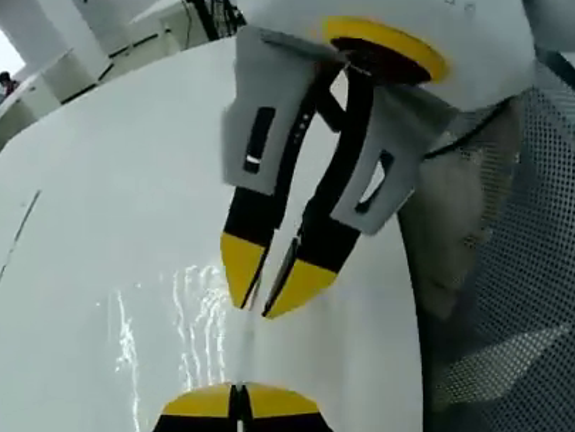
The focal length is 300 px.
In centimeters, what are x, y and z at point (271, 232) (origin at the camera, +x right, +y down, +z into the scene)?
(-0.7, 0.8, 14.2)

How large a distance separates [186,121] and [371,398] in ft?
1.43

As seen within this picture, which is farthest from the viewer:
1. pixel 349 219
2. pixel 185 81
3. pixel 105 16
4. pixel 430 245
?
pixel 105 16

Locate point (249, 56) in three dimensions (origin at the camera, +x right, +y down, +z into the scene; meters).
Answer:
(-0.011, -0.058, 0.097)

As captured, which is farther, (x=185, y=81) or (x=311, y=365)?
(x=185, y=81)

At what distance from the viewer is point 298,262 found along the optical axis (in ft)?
0.47

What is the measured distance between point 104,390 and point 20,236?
0.36 m

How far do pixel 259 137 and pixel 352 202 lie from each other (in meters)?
0.05

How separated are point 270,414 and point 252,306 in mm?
159

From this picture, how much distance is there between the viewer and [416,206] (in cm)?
25.2

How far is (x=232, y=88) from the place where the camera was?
47.1 centimetres

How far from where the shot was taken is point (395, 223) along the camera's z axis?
0.856 feet

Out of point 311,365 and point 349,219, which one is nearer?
point 349,219

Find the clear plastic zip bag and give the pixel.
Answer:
[182, 320]

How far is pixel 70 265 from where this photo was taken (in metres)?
0.30

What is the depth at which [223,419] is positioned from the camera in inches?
3.01

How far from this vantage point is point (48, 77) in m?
2.33

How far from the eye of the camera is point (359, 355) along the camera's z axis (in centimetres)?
19.9
